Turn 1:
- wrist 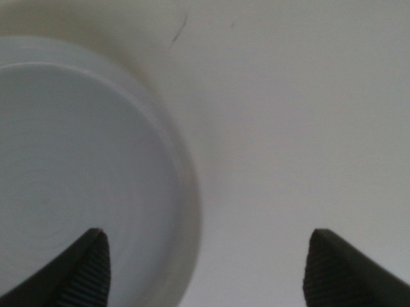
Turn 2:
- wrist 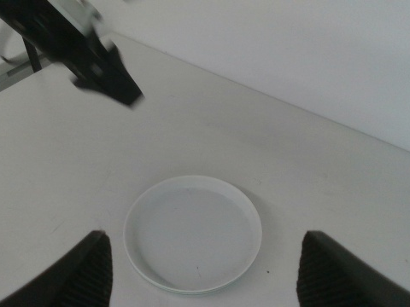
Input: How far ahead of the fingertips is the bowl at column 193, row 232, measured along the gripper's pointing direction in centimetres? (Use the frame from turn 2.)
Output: About 36.6 centimeters
